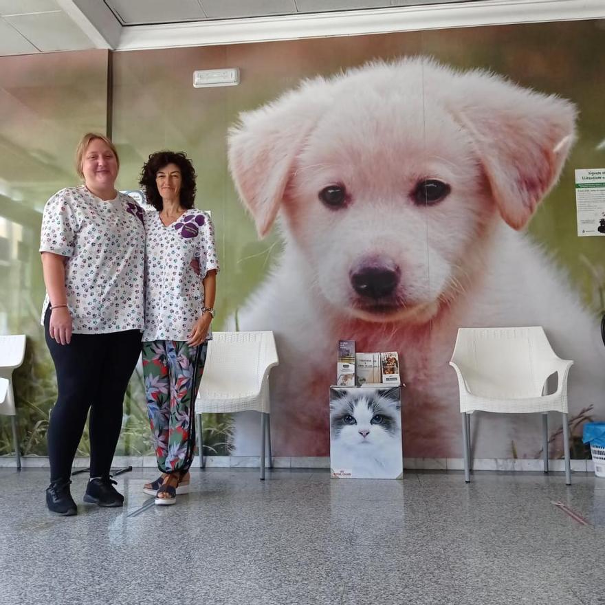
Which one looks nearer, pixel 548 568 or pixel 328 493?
pixel 548 568

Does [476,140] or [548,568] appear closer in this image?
[548,568]

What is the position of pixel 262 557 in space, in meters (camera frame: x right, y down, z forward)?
(-0.11, 0.71, 1.64)

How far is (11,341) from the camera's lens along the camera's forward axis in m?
3.82

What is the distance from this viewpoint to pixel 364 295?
3.58 m

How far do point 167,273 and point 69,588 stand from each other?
1258 mm

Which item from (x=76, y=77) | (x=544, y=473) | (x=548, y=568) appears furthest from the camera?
(x=76, y=77)

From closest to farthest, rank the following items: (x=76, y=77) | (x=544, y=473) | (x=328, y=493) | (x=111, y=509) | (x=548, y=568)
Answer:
1. (x=548, y=568)
2. (x=111, y=509)
3. (x=328, y=493)
4. (x=544, y=473)
5. (x=76, y=77)

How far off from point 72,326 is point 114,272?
264 millimetres

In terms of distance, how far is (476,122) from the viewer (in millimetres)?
3592

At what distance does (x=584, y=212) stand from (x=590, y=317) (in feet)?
2.09

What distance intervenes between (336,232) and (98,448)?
1927 mm

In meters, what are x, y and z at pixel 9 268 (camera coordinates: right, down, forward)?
(-1.97, -0.23, 3.94)

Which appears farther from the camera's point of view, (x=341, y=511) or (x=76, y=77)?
(x=76, y=77)

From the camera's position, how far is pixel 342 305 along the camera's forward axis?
142 inches

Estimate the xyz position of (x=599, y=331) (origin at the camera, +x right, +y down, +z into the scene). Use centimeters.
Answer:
(175, 17, 347)

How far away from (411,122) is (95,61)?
2.15m

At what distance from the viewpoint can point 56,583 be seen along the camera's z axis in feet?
4.72

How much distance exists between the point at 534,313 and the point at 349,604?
8.71 feet

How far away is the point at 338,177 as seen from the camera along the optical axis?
3623 mm

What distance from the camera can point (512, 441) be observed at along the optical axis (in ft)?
11.3

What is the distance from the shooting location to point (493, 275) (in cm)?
357

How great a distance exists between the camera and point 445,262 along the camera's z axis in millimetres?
3551
